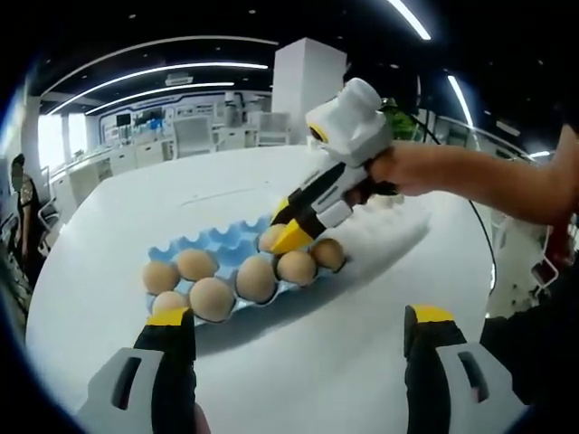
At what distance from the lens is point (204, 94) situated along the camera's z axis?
4.364 meters

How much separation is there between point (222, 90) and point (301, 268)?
618.6cm

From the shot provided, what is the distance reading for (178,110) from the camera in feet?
14.310

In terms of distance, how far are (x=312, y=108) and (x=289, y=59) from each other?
1172 mm

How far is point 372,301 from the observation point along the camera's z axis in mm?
209

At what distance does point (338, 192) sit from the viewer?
0.185 metres

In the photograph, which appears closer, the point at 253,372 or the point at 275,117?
the point at 253,372

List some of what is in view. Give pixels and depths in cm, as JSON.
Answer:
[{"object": "bench", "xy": [298, 361], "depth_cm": 14.5}]

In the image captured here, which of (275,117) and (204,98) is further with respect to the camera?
(204,98)

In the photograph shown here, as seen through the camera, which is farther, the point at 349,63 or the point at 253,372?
the point at 349,63

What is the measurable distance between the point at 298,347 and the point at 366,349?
2.76 inches

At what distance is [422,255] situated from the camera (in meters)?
0.289

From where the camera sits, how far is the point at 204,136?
64.66 inches

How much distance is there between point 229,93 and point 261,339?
6114mm

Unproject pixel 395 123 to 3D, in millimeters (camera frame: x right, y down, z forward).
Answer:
(417, -405, 645)

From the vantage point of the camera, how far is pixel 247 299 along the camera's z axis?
0.564 ft

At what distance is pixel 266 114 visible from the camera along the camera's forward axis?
2.646m

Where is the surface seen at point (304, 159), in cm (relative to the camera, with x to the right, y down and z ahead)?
(3.9, -27.3, 82.7)
